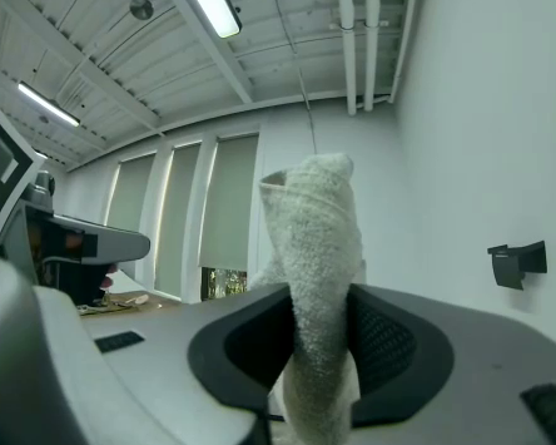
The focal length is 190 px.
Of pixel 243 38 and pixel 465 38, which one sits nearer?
pixel 465 38

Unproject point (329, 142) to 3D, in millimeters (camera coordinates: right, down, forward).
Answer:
(521, -827, 1773)

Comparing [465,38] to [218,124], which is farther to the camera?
[218,124]

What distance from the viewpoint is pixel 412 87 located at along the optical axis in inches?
38.61

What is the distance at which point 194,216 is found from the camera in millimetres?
2270

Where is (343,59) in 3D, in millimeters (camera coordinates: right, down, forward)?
(591, -1622, 1366)

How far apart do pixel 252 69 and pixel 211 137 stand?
3.504ft

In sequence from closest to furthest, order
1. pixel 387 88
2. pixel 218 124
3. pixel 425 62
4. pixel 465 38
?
pixel 465 38, pixel 425 62, pixel 387 88, pixel 218 124

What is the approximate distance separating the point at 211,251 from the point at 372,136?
2178mm

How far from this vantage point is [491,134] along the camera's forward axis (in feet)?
1.239

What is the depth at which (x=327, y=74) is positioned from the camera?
1591 millimetres

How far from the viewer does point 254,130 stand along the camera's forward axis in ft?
7.380

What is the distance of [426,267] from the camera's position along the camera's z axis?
1179 mm

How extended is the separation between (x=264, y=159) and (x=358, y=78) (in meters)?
1.387

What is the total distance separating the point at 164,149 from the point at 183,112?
2.234 ft

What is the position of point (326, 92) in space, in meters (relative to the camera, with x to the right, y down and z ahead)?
(0.468, -1.383, 1.656)

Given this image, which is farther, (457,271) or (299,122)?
(299,122)

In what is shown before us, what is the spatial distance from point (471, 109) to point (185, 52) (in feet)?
8.084

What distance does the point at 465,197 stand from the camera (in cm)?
63.6

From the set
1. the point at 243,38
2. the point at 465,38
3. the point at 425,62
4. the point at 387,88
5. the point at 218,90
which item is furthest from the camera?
the point at 218,90

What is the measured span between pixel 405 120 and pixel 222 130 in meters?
2.210

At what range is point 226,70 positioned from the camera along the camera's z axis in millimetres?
1499

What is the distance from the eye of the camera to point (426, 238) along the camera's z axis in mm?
1167
